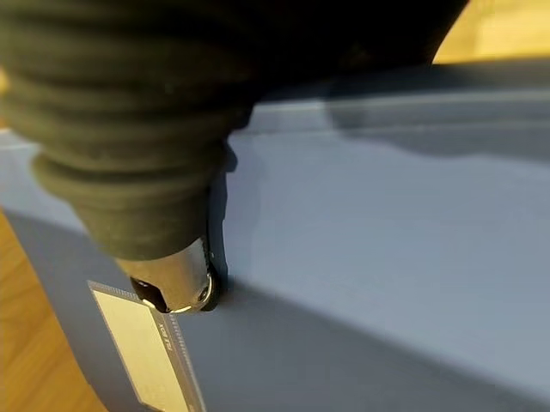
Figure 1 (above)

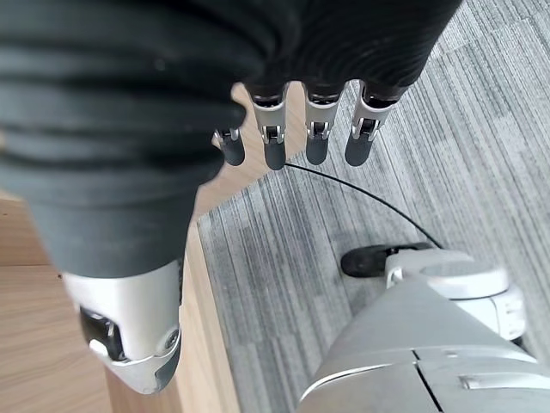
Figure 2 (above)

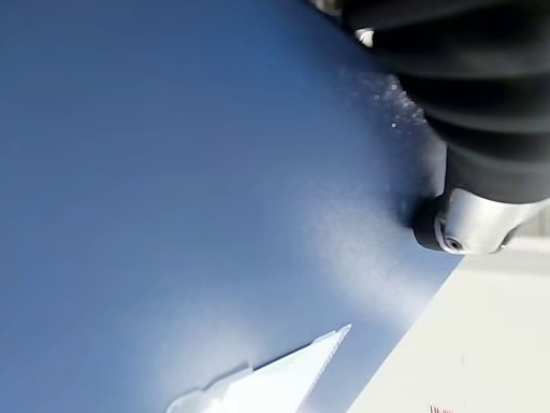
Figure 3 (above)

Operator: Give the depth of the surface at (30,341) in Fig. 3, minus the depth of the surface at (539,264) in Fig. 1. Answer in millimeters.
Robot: -46
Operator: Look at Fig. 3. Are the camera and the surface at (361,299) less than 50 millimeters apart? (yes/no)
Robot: no
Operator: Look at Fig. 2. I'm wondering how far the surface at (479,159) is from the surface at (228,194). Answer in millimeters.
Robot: 531
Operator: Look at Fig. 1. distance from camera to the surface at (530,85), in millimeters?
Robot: 95
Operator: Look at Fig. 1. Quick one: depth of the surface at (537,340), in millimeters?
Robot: 130
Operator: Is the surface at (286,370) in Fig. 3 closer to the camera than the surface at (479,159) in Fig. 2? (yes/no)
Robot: yes
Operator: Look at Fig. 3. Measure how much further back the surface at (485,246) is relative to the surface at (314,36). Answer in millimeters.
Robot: 28
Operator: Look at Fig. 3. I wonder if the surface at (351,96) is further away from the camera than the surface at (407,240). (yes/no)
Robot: no
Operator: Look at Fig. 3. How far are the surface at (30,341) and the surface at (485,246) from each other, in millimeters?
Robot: 117
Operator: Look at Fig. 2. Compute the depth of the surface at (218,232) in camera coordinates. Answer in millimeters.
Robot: 741
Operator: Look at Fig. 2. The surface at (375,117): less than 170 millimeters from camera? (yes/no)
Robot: yes
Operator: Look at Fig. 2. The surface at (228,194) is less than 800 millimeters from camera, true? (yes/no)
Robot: yes
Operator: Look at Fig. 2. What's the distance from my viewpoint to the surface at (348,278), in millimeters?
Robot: 606
